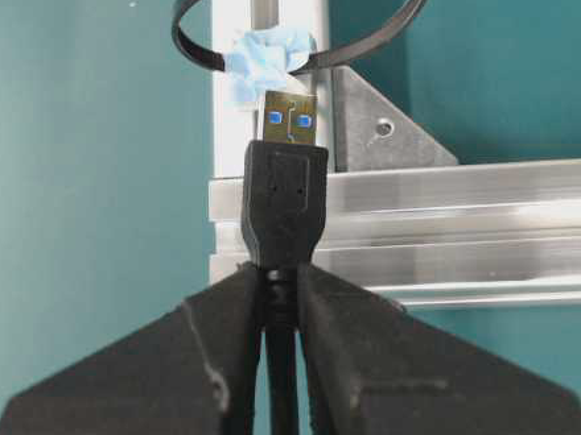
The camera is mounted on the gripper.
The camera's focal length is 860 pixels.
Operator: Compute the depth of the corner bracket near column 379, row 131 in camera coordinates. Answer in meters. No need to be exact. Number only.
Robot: 0.21
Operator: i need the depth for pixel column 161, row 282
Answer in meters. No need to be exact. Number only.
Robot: 0.23
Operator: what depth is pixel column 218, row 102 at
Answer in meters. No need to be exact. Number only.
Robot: 0.22
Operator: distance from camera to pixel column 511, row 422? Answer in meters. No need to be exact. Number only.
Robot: 0.08
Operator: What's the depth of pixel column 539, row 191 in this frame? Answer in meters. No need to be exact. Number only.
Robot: 0.20
